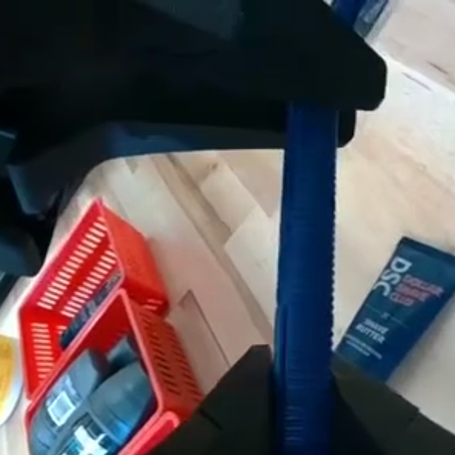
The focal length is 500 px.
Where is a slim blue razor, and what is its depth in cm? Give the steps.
Location: (306, 277)
Endpoints: (277, 312), (332, 314)
Apparent size = √((332 - 277)² + (314 - 312)²) = 55 px
Actual size ≈ 1.0 cm
Distance from the camera = focal length × actual size / apparent size = 500 × 1.0 / 55 = 9.1 cm
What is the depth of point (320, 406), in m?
0.087
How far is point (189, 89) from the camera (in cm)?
9.8
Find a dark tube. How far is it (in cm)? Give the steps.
Location: (403, 308)
Endpoints: (371, 290), (431, 325)
Apparent size = √((431 - 371)² + (325 - 290)²) = 69 px
Actual size ≈ 3.6 cm
Distance from the camera = focal length × actual size / apparent size = 500 × 3.6 / 69 = 26.1 cm
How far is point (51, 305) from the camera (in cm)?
49.8
